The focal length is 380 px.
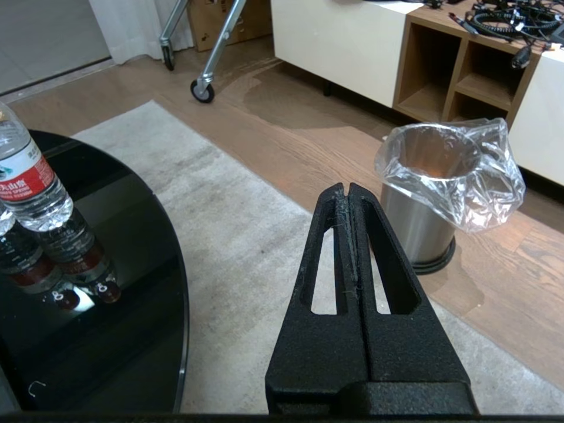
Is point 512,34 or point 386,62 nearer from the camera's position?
point 512,34

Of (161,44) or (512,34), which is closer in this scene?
(512,34)

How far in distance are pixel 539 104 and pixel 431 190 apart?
0.446m

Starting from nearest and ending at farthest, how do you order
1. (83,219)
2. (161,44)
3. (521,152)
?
(83,219)
(521,152)
(161,44)

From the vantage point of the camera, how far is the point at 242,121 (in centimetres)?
150.5

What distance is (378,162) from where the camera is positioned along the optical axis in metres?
0.777

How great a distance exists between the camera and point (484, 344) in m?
0.797

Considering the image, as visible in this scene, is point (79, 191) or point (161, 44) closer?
point (79, 191)

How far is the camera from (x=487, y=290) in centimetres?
89.0

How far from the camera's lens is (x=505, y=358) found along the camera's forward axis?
77.1 centimetres

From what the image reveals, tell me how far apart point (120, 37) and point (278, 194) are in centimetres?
126.2

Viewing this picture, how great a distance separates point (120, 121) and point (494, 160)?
1.356 metres

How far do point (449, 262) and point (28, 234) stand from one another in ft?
2.907

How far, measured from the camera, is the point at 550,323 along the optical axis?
2.685ft

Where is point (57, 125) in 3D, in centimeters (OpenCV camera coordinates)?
(-87.2, -33.4, 156.3)

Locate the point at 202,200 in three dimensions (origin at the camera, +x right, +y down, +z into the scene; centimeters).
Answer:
(-24.2, -3.0, 119.2)

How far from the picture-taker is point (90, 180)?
22.12 inches

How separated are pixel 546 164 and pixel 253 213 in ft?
2.681

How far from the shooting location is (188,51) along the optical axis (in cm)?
200.1

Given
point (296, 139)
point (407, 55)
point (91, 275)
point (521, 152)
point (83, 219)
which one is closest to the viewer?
point (91, 275)

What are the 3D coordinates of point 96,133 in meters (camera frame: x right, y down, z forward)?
(-0.696, -0.294, 1.501)

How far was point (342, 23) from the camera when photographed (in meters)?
1.247

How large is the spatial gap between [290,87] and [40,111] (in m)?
1.033
